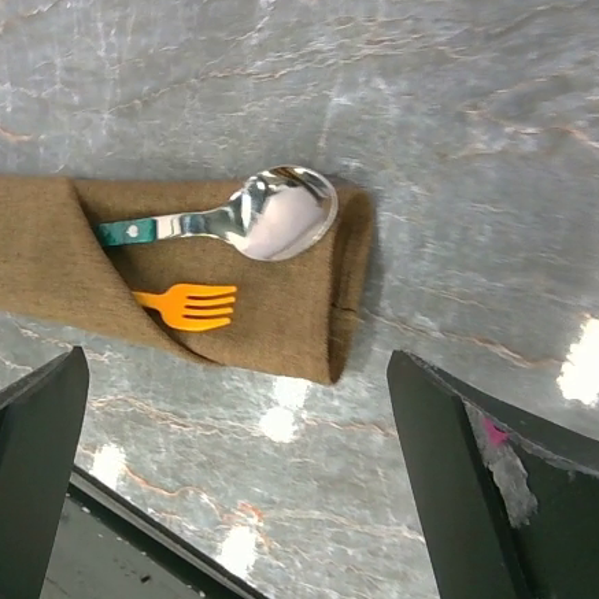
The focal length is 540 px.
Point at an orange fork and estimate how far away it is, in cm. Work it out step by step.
Location: (196, 309)
Opposite edges: (184, 284), (184, 329)
Apparent size = 329 − 284 = 45 px
Physical size ≈ 2.2 cm
Distance = focal length × physical size ÷ apparent size = 540 × 2.2 ÷ 45 = 26.4 cm
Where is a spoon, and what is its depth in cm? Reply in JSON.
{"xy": [281, 213], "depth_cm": 22.3}
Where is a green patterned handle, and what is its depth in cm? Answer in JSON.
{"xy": [139, 230], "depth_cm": 27.1}
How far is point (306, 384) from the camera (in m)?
0.26
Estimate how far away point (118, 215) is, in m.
0.28
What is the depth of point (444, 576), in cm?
11.0
